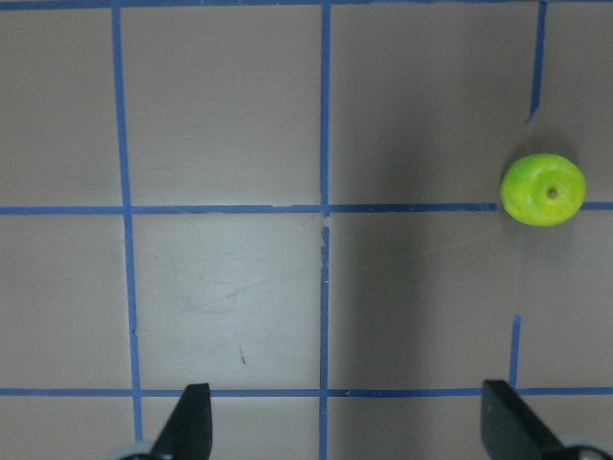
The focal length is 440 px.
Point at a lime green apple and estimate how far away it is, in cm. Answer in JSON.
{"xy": [543, 186], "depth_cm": 46.4}
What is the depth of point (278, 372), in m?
0.563
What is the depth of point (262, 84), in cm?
51.2
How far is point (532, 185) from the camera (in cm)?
46.6
